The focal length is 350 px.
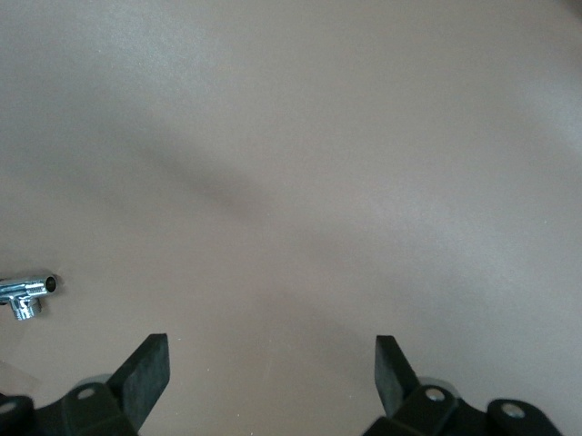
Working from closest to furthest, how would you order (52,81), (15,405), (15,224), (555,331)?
(15,405) → (52,81) → (15,224) → (555,331)

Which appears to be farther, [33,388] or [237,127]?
[33,388]

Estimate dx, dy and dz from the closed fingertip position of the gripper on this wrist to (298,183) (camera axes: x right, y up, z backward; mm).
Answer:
(15, 97, -151)

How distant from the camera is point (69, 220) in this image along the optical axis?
0.318 metres

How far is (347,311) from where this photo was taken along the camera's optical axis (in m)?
0.339

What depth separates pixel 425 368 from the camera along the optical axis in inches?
13.84

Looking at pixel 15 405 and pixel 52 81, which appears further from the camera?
pixel 52 81

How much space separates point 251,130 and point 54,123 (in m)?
0.171

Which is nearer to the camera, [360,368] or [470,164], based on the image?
[470,164]

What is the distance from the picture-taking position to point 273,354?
1.136ft

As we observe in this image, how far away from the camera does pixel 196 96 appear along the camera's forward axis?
299mm

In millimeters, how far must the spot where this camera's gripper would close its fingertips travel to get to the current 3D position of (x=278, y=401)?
226

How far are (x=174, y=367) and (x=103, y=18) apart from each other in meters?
0.320

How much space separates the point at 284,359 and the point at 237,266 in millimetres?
105

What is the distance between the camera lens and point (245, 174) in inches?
12.31

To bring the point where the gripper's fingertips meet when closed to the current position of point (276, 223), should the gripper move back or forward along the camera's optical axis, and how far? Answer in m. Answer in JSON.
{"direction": "forward", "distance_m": 0.157}

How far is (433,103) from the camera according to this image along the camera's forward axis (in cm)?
30.4

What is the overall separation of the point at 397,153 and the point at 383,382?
222mm

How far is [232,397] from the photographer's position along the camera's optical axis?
13.95 inches

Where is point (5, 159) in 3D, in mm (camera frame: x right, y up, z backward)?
(-254, 55, -307)

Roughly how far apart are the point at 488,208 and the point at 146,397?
313mm

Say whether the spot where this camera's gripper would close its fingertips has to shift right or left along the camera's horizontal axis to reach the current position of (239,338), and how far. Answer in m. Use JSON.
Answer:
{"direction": "left", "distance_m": 0.042}

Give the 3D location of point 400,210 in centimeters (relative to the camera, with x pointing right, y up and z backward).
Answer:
(9.7, 1.1, -32.1)

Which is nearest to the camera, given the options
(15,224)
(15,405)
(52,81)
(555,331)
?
(15,405)

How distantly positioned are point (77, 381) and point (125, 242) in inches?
6.16

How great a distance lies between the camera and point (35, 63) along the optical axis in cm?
29.2

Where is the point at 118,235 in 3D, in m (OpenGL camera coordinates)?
(-0.160, -0.013, -0.321)
